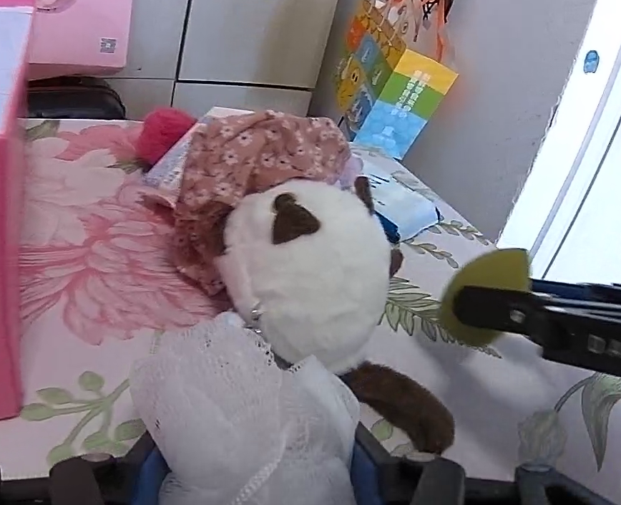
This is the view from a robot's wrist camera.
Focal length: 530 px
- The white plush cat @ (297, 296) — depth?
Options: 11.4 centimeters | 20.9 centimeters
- 20.9 centimeters
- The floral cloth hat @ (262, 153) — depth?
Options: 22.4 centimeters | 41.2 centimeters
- 22.4 centimeters
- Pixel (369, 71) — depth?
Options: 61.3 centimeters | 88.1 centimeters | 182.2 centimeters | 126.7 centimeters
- 88.1 centimeters
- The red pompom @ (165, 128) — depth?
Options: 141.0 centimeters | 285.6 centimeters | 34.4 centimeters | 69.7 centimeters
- 34.4 centimeters
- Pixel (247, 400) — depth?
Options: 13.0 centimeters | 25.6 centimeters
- 13.0 centimeters
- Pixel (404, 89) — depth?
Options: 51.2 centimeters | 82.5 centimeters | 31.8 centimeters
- 82.5 centimeters
